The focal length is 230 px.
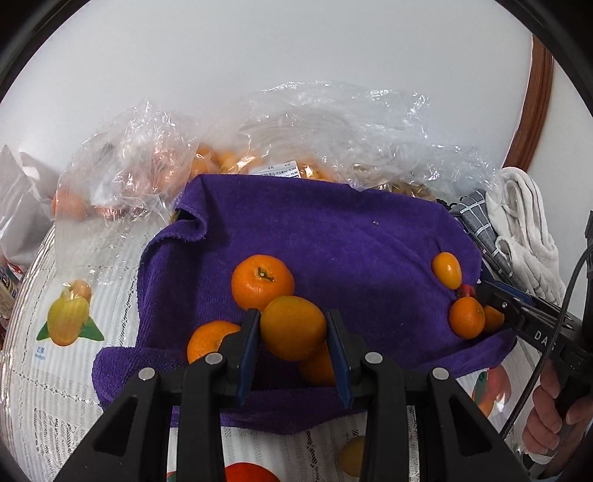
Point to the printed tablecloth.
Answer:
[55, 370]

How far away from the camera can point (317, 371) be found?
11.1 centimetres

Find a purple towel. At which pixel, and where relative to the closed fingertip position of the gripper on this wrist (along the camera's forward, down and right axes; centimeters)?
[333, 244], offset (8.9, -4.7, 4.0)

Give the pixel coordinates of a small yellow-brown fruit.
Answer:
(352,454)

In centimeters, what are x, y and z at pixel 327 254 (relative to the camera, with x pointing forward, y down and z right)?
(20.9, -0.2, 3.2)

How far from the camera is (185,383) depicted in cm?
6.1

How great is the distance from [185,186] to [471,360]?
293 mm

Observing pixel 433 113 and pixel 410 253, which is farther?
pixel 433 113

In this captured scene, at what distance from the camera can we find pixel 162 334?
0.11m

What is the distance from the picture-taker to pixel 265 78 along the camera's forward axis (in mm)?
237

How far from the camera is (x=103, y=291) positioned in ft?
0.47

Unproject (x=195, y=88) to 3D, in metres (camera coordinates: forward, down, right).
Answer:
(0.229, -0.232, -0.134)

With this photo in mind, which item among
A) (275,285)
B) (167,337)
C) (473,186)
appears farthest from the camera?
(473,186)

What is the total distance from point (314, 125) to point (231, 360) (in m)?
0.29

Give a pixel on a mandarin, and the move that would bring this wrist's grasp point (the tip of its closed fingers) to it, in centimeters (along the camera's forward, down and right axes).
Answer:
[262, 282], offset (0.6, -1.9, -1.8)

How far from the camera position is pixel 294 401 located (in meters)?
0.09

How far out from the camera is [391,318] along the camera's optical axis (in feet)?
0.56

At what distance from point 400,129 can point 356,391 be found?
1.076 feet

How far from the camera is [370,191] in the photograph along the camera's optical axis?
0.816 feet

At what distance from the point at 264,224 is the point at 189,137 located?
135mm

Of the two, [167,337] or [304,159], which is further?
[304,159]
